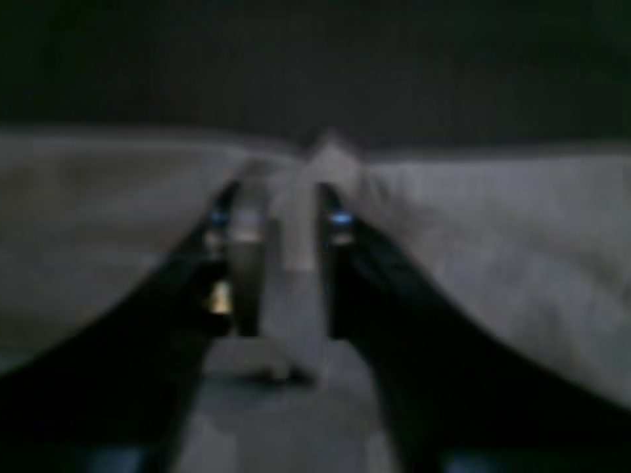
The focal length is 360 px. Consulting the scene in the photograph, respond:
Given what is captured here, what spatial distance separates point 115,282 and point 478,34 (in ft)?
0.69

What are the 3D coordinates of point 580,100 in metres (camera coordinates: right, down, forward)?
(0.119, -0.062, 0.172)

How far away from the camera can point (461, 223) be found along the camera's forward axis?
0.580ft

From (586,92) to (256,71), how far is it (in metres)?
0.15

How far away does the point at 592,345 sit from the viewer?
181 millimetres

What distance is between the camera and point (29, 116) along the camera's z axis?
172mm

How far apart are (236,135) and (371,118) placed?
0.07 metres

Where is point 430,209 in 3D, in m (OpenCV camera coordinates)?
(0.054, -0.013, 0.176)

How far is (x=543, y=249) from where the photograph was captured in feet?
0.58

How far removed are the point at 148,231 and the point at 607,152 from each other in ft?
0.72

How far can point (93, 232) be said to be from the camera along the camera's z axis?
0.568ft

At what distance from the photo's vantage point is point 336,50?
6.70 inches

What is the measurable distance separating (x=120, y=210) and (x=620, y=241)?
0.785 feet

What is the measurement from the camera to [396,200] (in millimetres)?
176

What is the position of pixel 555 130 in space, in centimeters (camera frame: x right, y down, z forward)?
(10.9, -4.9, 17.3)

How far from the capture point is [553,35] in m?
0.17

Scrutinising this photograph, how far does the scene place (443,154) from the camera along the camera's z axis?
17.4cm

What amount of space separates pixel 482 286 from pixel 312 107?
118 millimetres
